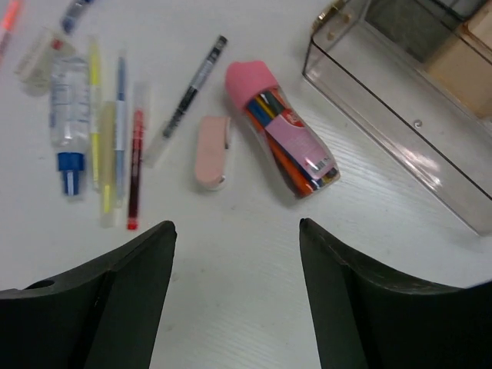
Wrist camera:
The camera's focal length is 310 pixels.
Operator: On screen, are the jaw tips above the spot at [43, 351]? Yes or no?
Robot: Yes
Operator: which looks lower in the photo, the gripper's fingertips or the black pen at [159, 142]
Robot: The gripper's fingertips
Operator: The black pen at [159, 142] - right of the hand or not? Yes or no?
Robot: No
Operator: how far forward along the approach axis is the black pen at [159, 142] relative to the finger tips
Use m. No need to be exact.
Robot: 0.14
